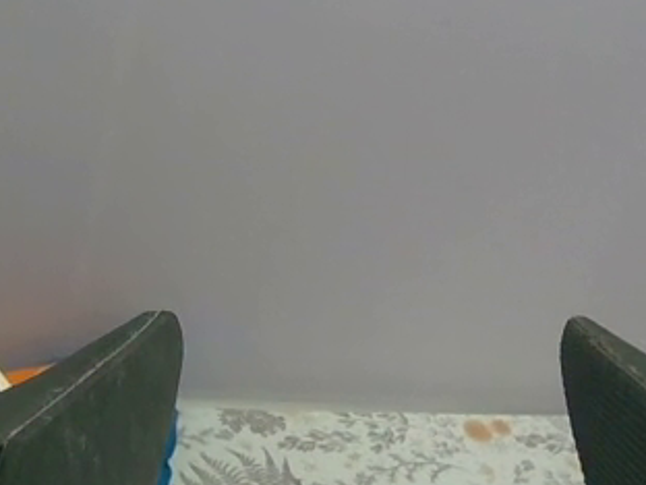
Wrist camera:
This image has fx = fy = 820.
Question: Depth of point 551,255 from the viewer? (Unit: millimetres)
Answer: 984 mm

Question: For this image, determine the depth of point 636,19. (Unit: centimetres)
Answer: 81.6 cm

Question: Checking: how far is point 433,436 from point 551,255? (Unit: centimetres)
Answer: 27.3 cm

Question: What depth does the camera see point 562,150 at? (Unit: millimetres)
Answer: 895 mm

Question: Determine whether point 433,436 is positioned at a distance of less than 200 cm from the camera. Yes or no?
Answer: Yes

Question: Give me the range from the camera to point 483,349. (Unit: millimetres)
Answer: 1049 mm

